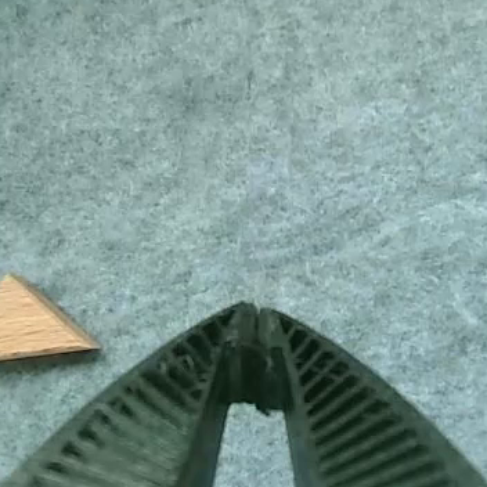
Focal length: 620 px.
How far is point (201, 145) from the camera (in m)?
0.196
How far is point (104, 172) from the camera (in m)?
0.198
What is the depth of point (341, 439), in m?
0.090
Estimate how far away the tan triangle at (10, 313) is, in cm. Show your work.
True size ≈ 2.4 cm
Opposite edges: (6, 276), (16, 357)
Size in pixels = √((16 − 6)² + (357 − 276)²) = 82 px
Depth = focal length × true size ÷ size in pixels = 620 × 2.4 ÷ 82 = 18.1 cm
